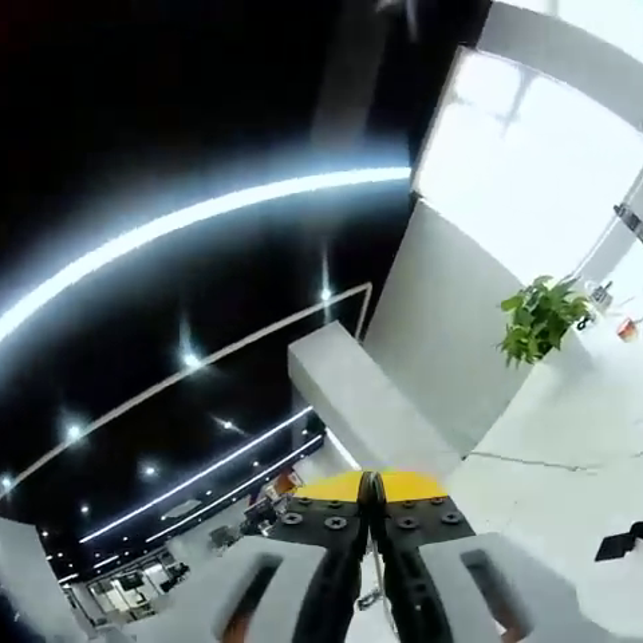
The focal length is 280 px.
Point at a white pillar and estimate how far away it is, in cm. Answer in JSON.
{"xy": [334, 374], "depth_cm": 299.2}
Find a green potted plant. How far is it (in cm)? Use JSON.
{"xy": [543, 308], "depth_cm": 76.6}
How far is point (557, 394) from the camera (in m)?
0.770
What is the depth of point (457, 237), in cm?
248.0
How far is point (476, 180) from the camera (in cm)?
210.8
